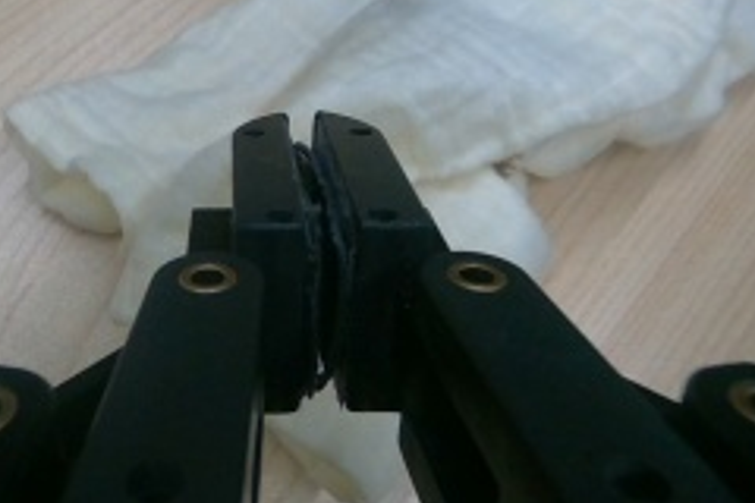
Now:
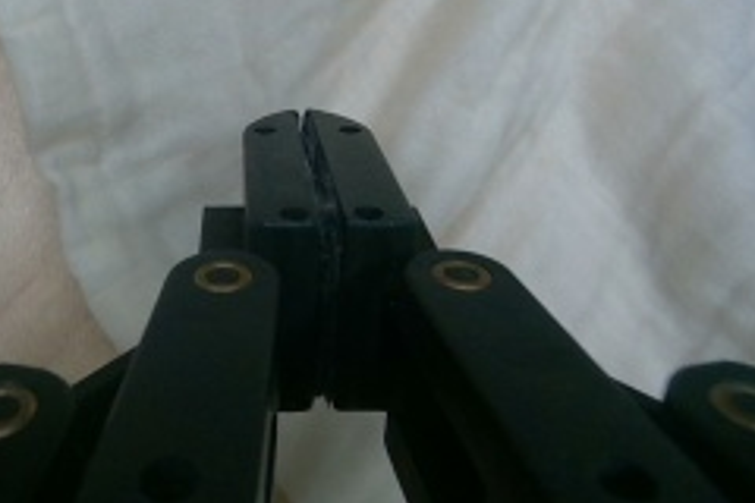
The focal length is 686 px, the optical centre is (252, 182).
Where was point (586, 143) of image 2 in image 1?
hidden
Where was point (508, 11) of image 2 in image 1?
hidden
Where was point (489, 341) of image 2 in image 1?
on the gripper
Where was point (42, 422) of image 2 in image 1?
on the gripper
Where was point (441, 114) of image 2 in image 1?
hidden
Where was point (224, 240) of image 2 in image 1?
on the gripper
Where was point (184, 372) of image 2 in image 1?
on the gripper
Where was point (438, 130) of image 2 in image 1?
hidden
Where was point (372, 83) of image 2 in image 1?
hidden
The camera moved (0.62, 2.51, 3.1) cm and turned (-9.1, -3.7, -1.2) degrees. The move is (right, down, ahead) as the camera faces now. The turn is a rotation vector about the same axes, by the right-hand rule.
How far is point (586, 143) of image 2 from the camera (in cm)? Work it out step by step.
Match in image 1: hidden, so can't triangulate
Depth by eye: about 11.8 cm
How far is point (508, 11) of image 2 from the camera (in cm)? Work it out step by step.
Match in image 1: hidden, so can't triangulate
Depth by eye: about 12.4 cm
